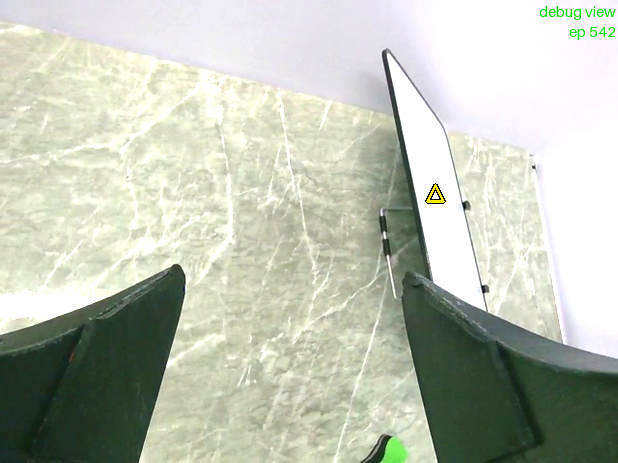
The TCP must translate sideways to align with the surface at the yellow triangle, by 17cm to the right.
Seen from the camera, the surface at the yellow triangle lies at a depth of 49cm.
